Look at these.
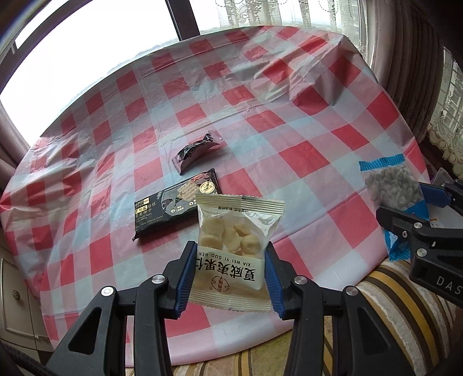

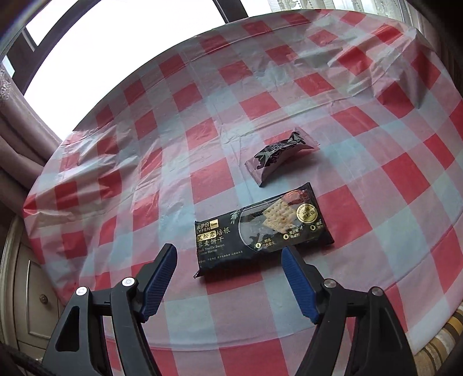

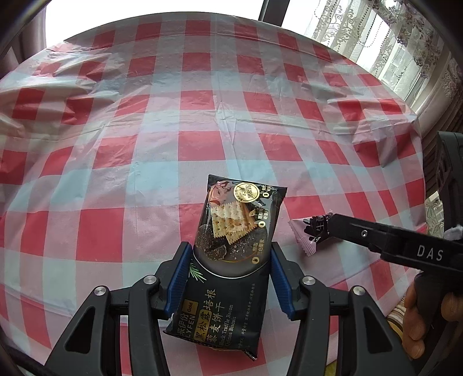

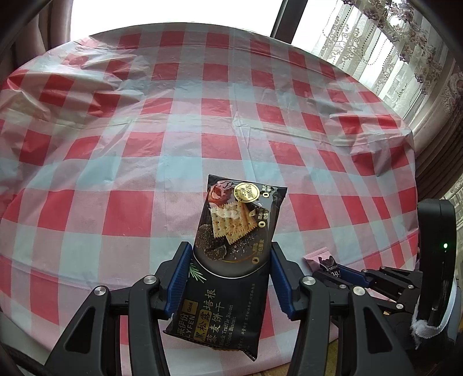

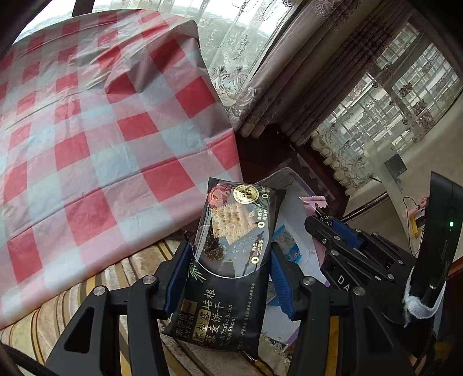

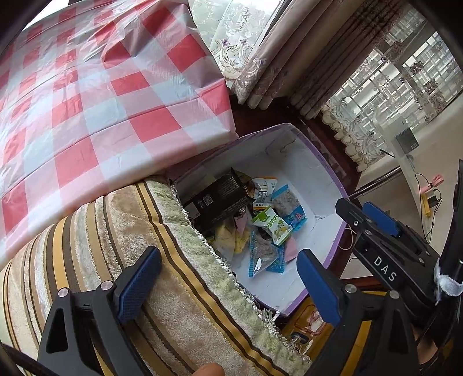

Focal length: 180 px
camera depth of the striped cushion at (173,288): 98 mm.
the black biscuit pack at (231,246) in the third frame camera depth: 109 mm.
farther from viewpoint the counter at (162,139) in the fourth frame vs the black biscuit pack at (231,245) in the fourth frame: The counter.
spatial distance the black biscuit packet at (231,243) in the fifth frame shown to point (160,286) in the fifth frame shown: 54 mm.
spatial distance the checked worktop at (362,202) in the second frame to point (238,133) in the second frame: 193 mm.
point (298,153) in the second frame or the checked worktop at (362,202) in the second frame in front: The checked worktop at (362,202) in the second frame.
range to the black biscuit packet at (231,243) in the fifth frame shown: 111 mm.
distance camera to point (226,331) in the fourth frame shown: 81 mm.
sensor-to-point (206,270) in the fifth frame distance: 103 mm.
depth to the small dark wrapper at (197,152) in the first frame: 261 mm.
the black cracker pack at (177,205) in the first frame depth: 211 mm.
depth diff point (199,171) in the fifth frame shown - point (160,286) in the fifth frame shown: 174 mm.
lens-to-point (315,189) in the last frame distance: 402 mm.
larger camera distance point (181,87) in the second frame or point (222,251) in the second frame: Point (181,87) in the second frame.
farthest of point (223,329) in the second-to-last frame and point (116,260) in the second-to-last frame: Point (116,260) in the second-to-last frame.
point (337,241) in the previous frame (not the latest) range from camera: 129 mm.
